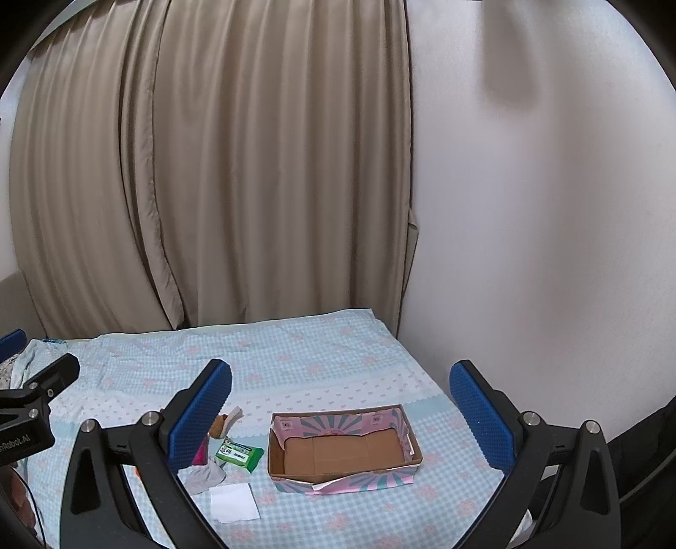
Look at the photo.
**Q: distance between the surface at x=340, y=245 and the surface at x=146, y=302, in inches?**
34.2in.

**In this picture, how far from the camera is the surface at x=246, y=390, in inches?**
27.6in.

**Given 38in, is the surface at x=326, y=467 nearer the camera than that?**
Yes.

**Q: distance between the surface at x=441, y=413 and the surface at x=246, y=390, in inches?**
22.7in.

